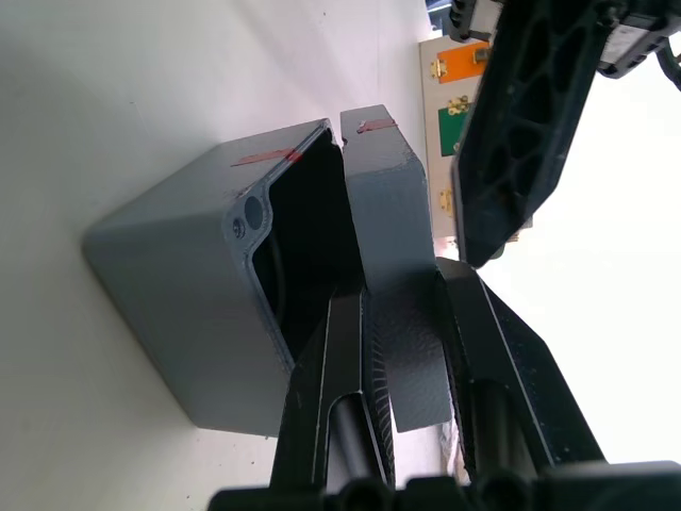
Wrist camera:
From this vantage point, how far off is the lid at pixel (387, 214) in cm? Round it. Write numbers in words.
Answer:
eight centimetres
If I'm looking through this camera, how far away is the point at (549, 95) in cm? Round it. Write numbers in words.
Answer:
eleven centimetres
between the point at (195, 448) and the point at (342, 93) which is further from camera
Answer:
the point at (342, 93)
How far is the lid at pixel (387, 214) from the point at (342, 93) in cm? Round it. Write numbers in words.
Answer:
twenty centimetres
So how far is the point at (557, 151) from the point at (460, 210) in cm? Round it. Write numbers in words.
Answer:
three centimetres
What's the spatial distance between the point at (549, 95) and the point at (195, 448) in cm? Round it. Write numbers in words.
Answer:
thirteen centimetres
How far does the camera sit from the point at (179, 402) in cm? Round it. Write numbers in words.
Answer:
eleven centimetres
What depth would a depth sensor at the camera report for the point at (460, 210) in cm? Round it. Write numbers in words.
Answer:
twelve centimetres
